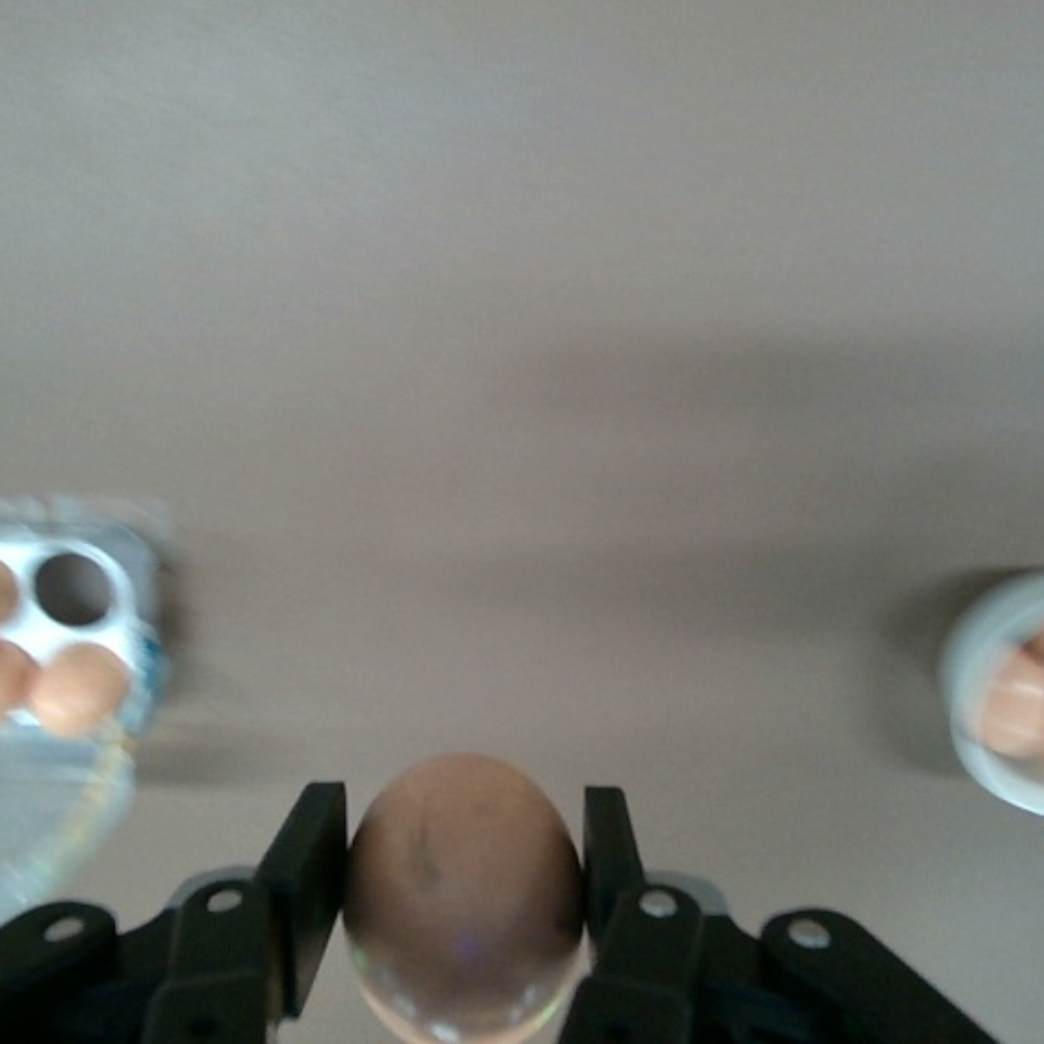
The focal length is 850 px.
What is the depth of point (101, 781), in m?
0.409
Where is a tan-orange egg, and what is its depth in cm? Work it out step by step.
Position in the image: (79, 690)
Opposite edges: (42, 725), (115, 653)
Size in the image = √((115 - 42)² + (725 - 653)²) = 103 px
Physical size ≈ 4.5 cm
Distance = focal length × physical size / size in the image = 850 × 4.5 / 103 = 37.1 cm
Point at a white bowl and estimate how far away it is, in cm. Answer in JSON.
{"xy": [1027, 603], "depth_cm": 36.6}
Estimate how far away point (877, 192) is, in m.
0.339
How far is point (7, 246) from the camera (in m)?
0.361
